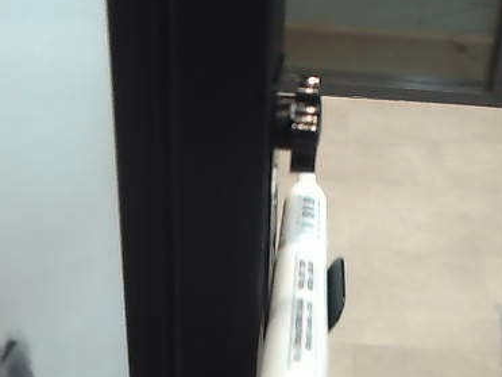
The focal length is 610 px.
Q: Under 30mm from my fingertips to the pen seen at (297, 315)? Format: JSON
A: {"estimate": false}
